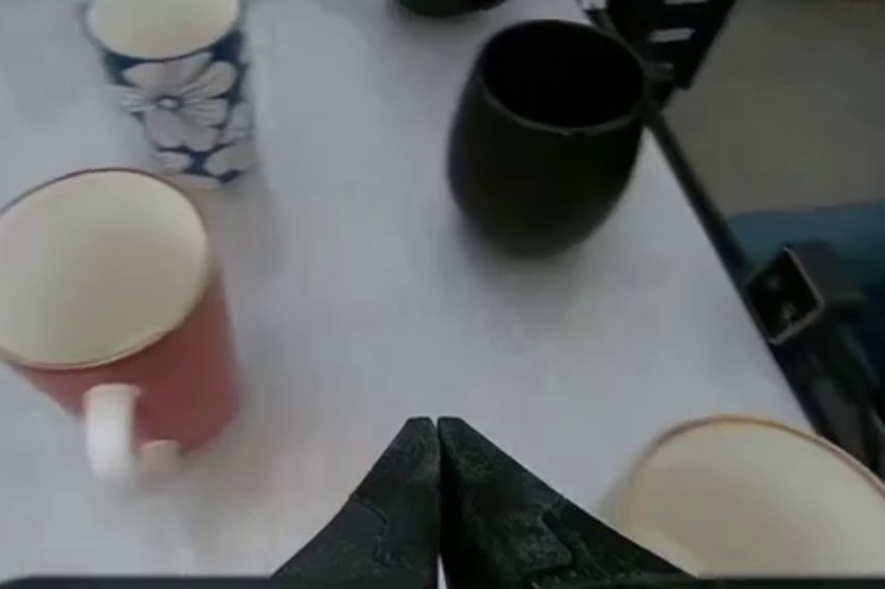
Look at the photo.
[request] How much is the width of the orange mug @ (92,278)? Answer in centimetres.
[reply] Approx. 7.9 cm
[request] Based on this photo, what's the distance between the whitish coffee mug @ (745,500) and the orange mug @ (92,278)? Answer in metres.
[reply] Approx. 0.241 m
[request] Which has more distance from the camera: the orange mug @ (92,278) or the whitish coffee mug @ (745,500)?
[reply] The orange mug
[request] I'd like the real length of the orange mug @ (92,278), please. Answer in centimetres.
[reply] Approx. 13.7 cm
